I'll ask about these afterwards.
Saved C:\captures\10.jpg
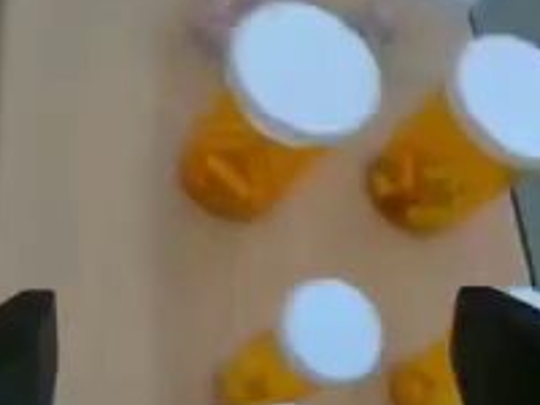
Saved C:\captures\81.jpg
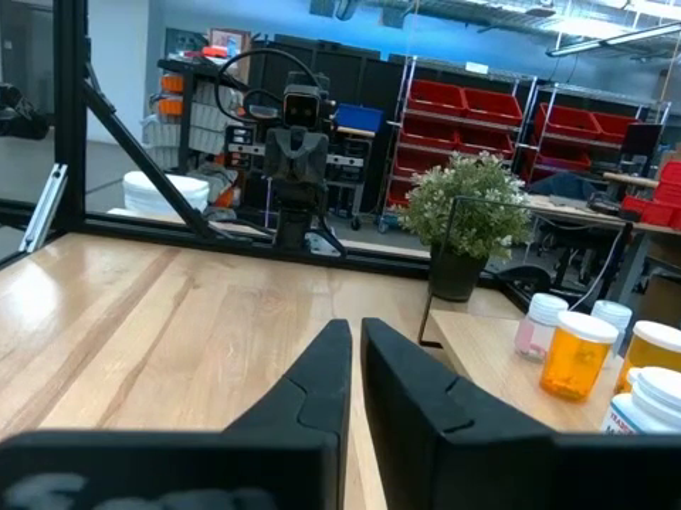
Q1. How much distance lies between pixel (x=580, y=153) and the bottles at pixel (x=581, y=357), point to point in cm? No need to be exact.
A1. 429

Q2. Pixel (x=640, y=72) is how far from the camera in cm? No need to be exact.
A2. 440

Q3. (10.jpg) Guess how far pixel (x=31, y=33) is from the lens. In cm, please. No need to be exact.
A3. 30

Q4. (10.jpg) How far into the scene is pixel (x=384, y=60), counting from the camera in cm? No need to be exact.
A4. 35

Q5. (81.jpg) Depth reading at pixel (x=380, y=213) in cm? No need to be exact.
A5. 419

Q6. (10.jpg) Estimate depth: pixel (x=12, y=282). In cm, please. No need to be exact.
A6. 26

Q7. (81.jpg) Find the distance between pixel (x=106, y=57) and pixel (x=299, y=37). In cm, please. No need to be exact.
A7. 181

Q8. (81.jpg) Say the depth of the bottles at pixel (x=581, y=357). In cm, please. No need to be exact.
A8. 38

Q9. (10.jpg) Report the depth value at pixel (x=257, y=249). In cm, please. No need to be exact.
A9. 29

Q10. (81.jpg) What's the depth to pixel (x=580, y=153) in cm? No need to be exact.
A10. 412

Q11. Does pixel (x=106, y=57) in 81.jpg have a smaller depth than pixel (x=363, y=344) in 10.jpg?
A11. No.

